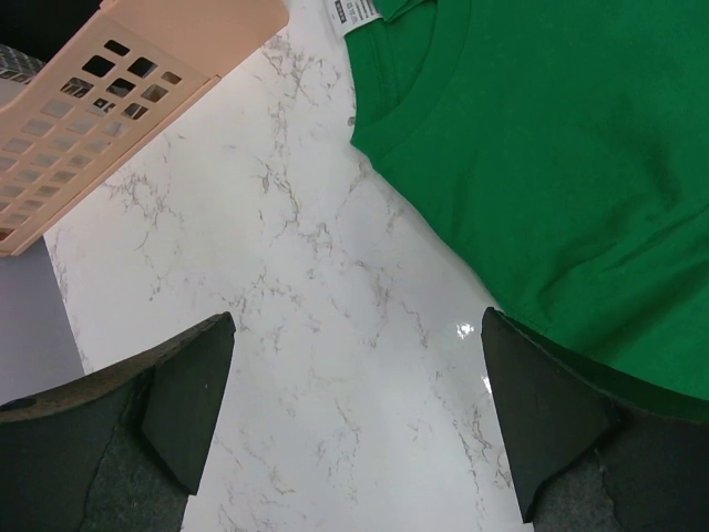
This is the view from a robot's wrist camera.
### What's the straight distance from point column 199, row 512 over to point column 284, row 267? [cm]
About 18.9 centimeters, straight-line.

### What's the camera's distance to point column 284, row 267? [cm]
About 28.7 centimeters.

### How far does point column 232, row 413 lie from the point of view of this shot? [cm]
The depth is 30.1 centimeters.

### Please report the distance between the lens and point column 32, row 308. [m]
Its depth is about 0.391 meters.

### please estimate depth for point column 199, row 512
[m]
Roughly 0.309 meters from the viewpoint.

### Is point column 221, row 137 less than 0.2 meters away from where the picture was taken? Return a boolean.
false

